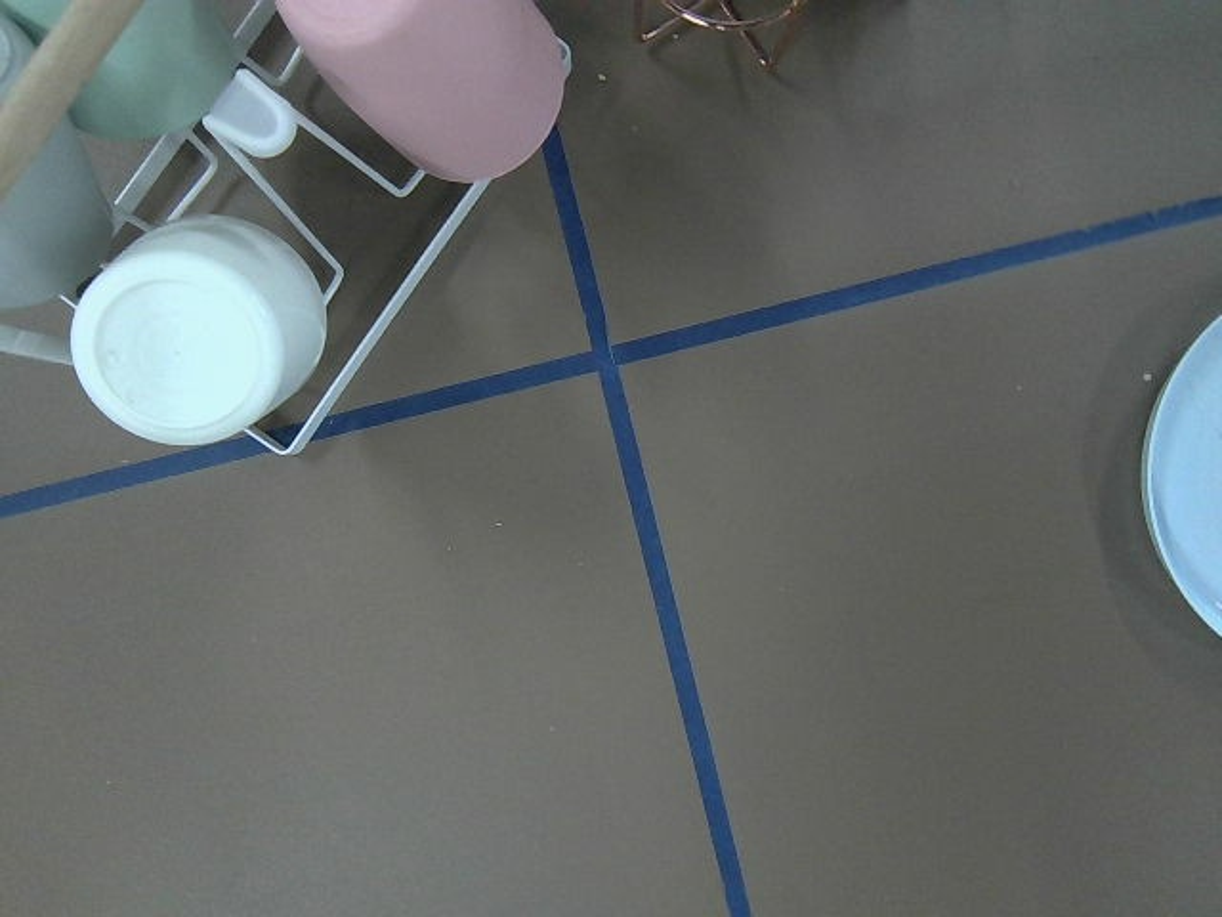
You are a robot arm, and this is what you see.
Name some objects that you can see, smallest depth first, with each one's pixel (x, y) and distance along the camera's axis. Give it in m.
- white cup: [199, 329]; 0.259 m
- green cup: [174, 60]; 0.261 m
- white wire dish rack: [251, 123]; 0.281 m
- pink cup: [466, 90]; 0.288 m
- white plate: [1182, 455]; 0.411 m

